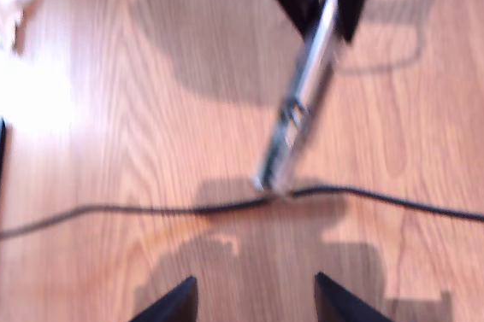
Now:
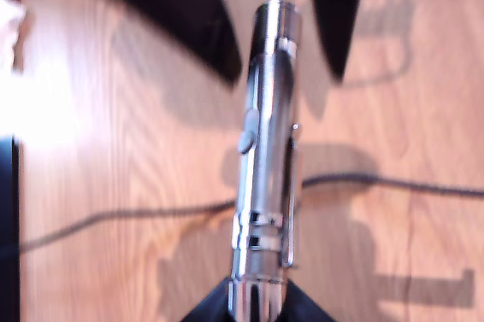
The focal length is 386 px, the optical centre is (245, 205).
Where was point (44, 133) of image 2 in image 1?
[36, 120]
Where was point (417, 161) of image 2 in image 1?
[413, 180]
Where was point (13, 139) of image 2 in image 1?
[2, 120]
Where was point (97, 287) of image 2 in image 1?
[74, 282]
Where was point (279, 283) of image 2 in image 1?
moved
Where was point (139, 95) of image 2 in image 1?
[141, 91]
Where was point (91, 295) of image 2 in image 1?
[66, 291]
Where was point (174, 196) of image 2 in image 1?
[165, 194]
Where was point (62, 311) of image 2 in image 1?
[33, 305]
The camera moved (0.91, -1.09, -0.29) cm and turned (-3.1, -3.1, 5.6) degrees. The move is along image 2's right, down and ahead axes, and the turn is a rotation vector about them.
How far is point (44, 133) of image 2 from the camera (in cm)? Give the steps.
Match in image 1: (36, 120)
Lens distortion: small
With the camera's turn undone = (36, 120) rotated by (3.1, 3.1, -5.6) degrees = (52, 120)
Parallax in y = 120 - 133 = -13 px
Pixels from centre = 120 - 205 = -85 px
Depth = (focal length * move down - pixels from centre * move ahead) / parallax = (386 * (-1.09) - (-85) * (-0.29)) / (-13) = (-420.74 - 24.65) / (-13) = -445.39 / (-13) = 34.3 cm
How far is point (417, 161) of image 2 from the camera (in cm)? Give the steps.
Match in image 1: (413, 180)
Lens distortion: small
With the camera's turn undone = (413, 180) rotated by (3.1, 3.1, -5.6) degrees = (435, 140)
Parallax in y = 140 - 161 = -21 px
Pixels from centre = 140 - 205 = -65 px
Depth = (focal length * move down - pixels from centre * move ahead) / parallax = (386 * (-1.09) - (-65) * (-0.29)) / (-21) = (-420.74 - 18.85) / (-21) = -439.59 / (-21) = 20.9 cm
